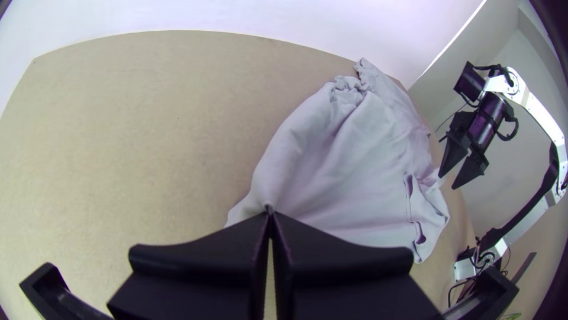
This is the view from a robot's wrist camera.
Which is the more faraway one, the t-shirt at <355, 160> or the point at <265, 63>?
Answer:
point at <265, 63>
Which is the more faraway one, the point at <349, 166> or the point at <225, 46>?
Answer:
point at <225, 46>
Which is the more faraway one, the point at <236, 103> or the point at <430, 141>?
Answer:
point at <430, 141>
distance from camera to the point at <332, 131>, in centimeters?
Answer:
27.1
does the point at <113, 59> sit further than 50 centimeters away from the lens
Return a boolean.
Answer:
False
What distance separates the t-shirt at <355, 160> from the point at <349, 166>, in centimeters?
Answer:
1.8
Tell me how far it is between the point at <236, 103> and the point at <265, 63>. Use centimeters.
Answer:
13.7
